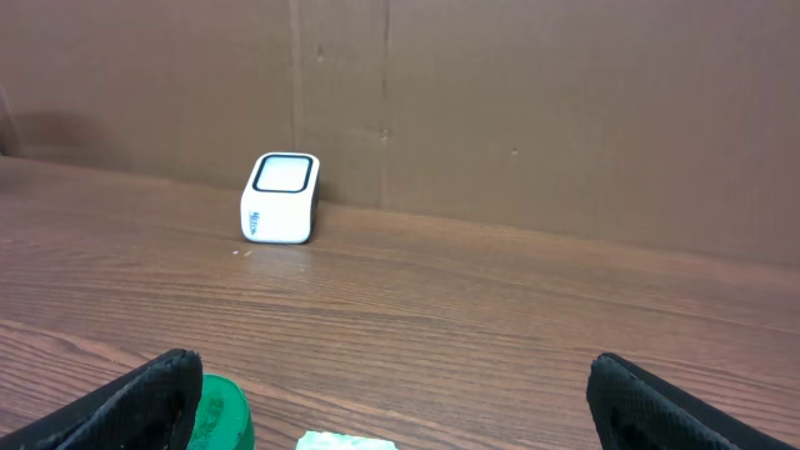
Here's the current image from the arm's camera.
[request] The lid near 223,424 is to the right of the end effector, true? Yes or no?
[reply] no
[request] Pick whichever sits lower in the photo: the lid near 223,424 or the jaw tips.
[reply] the lid near 223,424
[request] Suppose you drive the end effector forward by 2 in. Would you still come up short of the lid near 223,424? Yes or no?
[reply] yes
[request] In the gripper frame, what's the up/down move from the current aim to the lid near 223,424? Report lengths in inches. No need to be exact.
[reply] 4 down
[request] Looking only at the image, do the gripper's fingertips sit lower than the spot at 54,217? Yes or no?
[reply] yes
